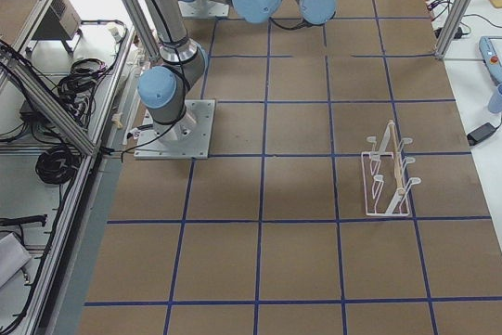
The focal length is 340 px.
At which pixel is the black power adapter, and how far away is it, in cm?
(483, 131), 129.1 cm
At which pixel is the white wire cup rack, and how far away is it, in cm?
(387, 186), 111.3 cm
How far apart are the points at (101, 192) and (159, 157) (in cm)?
107.8
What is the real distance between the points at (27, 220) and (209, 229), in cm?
131.0
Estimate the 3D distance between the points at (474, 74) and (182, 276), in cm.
138.6
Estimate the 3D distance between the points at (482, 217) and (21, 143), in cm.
237.4
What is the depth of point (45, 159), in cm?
191.1
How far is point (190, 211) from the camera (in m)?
1.082
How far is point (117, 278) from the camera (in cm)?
97.9
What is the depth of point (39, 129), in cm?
203.4
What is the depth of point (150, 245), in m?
1.028
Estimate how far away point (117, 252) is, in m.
1.015
